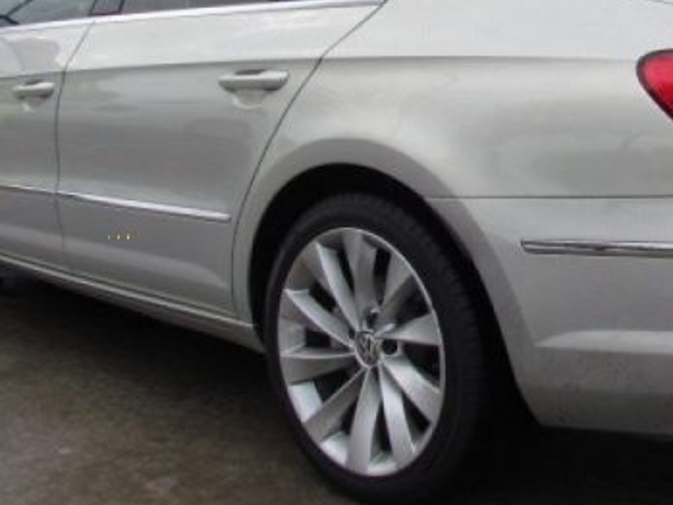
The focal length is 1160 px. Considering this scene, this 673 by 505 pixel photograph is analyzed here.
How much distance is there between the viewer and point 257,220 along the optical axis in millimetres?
2908

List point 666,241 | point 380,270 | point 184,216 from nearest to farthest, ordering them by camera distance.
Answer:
point 666,241, point 380,270, point 184,216

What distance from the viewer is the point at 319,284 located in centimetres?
280

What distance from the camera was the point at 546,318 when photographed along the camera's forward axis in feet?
7.54

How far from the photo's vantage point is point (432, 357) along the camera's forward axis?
257cm

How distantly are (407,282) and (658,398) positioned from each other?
62 cm

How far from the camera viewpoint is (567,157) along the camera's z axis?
225 cm

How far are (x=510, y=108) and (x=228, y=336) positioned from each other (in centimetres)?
119

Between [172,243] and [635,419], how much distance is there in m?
1.43

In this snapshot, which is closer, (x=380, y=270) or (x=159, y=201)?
(x=380, y=270)

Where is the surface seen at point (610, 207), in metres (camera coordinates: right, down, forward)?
(0.53, -0.09, 2.20)

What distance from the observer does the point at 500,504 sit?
2.72 m

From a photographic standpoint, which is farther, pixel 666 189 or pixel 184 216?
pixel 184 216

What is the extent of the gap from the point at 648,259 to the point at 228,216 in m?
1.21

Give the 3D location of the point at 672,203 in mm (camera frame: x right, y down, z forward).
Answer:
(633, -90, 2133)

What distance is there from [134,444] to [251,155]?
851mm

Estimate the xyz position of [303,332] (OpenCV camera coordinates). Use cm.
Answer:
(-7, 19, 286)

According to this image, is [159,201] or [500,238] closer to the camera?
[500,238]

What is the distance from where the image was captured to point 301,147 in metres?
2.72

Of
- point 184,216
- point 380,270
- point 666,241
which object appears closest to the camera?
point 666,241

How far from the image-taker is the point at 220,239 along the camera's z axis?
304cm

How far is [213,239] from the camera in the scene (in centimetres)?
307

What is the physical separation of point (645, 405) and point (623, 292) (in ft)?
0.77
